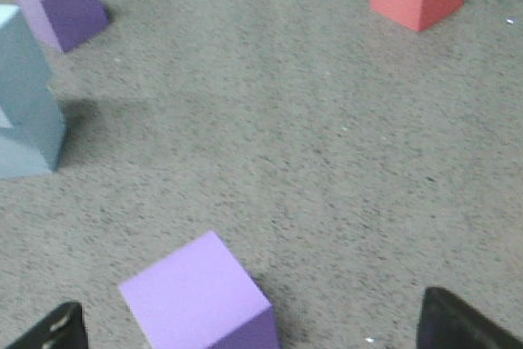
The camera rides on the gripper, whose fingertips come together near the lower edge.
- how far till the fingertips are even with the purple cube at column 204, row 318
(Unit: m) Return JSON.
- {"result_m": 0.136}
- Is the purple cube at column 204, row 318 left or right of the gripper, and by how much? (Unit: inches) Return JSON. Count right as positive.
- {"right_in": -1.0}
